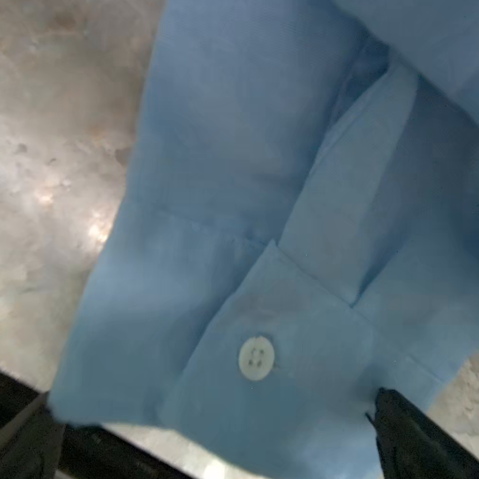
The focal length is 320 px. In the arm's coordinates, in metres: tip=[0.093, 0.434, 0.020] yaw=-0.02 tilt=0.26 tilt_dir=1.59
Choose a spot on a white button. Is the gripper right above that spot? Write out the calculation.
White button: at (256, 353)
Spot straight below the gripper: (212, 382)
Offset right in the picture ≈ 0.013 m
Offset up in the picture ≈ 0.017 m
Picture right, in the arm's axes = (cos(yaw), sin(yaw)) = (cos(-0.02), sin(-0.02)) = (1.000, -0.020)
Picture up, in the arm's axes = (-sin(yaw), cos(yaw)) = (0.020, 1.000)
Move = offset right × picture right + offset up × picture up = 0.013 × (1.000, -0.020) + 0.017 × (0.020, 1.000) = (0.013, 0.017) m
New position = tip + move = (0.093, 0.434) + (0.013, 0.017) = (0.106, 0.451) m
Length of the move = √(0.013² + 0.017²) = 0.021 m
Lined up (within 0.02 m)? 0.021 ≥ 0.02, so no
